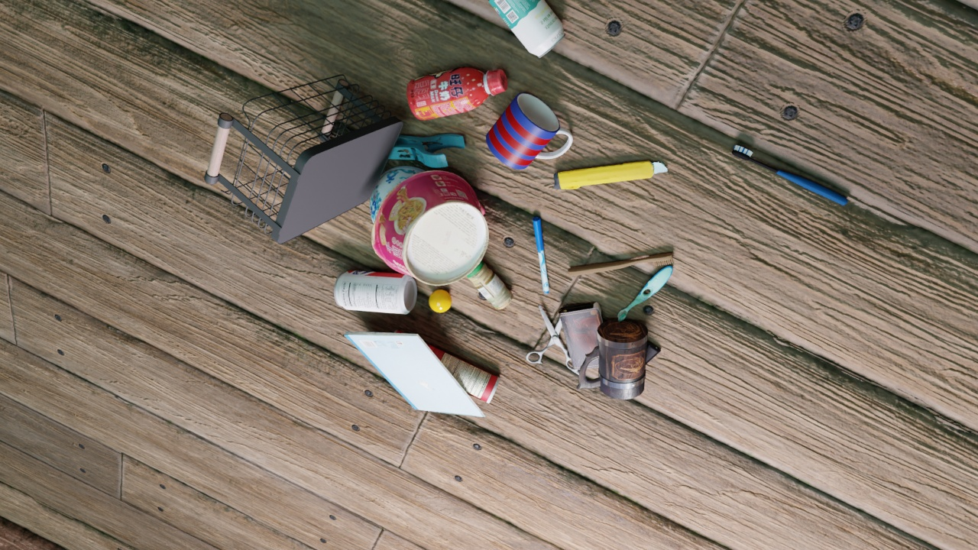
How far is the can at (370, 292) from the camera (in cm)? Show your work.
Endpoints: (333, 288), (417, 294)
Actual size: about 14.7 cm
Apparent size = sqrt((417 - 333)^2 + (294 - 288)^2) = 84 px
Focal length: about 700 px
Distance from the camera = focal length * actual size / apparent size = 700 * 14.7 / 84 = 122.5 cm
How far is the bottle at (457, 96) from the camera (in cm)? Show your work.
Endpoints: (407, 101), (507, 78)
Actual size: about 14.3 cm
Apparent size = sqrt((507 - 407)^2 + (101 - 78)^2) = 103 px
Distance from the camera = focal length * actual size / apparent size = 700 * 14.3 / 103 = 97.2 cm
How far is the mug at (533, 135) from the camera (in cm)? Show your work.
Endpoints: (511, 100), (565, 153)
Actual size: about 10.6 cm
Apparent size = sqrt((565 - 511)^2 + (153 - 100)^2) = 76 px
Distance from the camera = focal length * actual size / apparent size = 700 * 10.6 / 76 = 97.6 cm
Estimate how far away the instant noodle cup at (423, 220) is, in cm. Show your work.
Endpoints: (371, 231), (488, 231)
Actual size: about 17.6 cm
Apparent size = 488 - 371 = 117 px
Distance from the camera = focal length * actual size / apparent size = 700 * 17.6 / 117 = 105.3 cm
